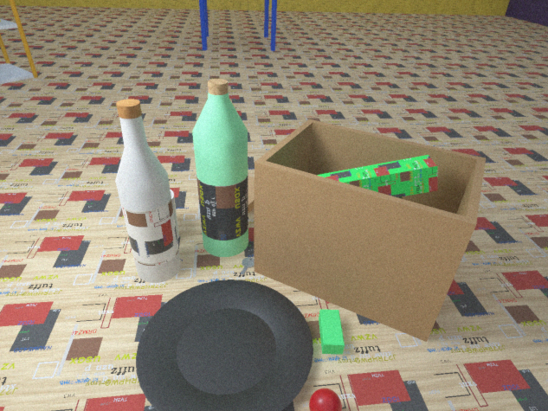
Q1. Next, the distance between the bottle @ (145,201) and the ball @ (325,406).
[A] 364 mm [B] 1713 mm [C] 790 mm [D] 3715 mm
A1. [A]

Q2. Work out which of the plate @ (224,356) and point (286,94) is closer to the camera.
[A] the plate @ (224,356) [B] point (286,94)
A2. [A]

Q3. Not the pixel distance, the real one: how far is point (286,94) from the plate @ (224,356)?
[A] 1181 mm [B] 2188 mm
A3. [A]

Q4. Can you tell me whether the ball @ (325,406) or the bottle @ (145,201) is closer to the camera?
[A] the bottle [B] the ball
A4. [B]

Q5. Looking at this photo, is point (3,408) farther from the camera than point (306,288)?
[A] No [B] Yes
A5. [A]

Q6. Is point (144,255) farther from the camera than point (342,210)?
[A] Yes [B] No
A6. [A]

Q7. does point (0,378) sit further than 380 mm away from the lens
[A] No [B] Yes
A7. [B]

